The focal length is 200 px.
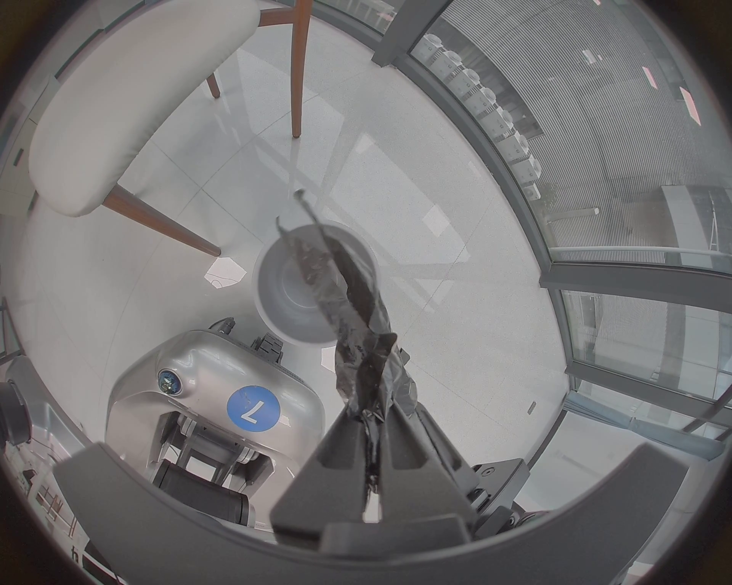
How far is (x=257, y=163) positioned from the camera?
1.540ft

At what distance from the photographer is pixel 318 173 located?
53.1 centimetres

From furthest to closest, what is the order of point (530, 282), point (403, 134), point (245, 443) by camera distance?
point (530, 282), point (403, 134), point (245, 443)

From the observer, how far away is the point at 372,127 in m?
0.562

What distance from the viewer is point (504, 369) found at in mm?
928

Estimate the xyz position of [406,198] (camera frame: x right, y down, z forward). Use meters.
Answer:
(0.139, -0.321, 0.631)

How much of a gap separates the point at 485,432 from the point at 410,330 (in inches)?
39.36

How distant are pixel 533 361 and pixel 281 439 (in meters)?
1.526

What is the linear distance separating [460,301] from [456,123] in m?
0.804

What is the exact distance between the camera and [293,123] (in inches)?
16.86

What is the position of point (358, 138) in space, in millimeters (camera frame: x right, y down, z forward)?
(-27, -514, 552)

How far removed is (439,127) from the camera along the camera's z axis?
25.67 inches

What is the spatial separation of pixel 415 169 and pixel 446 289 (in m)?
0.459

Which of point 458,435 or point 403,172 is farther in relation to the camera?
point 458,435

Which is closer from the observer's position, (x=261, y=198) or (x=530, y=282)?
(x=261, y=198)

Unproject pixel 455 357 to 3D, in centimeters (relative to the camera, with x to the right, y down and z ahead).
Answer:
(38.2, 27.9, 77.5)

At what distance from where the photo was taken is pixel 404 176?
2.035ft

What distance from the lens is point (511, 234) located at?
2.794 feet

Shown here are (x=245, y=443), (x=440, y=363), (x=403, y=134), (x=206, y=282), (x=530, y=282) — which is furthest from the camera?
(x=530, y=282)

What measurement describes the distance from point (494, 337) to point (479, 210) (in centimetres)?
61.0

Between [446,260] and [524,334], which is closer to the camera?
[446,260]

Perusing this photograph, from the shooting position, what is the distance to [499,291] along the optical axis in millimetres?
840

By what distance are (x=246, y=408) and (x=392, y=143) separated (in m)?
0.856
